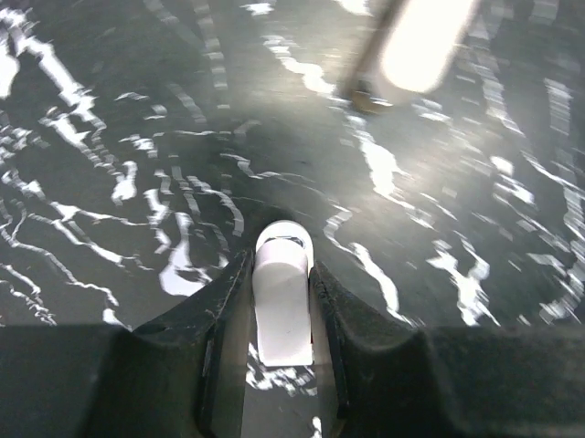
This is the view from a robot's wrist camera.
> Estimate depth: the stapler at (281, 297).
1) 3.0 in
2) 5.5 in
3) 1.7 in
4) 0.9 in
2) 5.5 in
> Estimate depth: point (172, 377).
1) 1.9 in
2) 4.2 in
1) 1.9 in
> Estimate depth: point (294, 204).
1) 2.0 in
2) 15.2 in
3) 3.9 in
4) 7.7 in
4) 7.7 in
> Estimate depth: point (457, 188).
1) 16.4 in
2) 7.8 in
2) 7.8 in
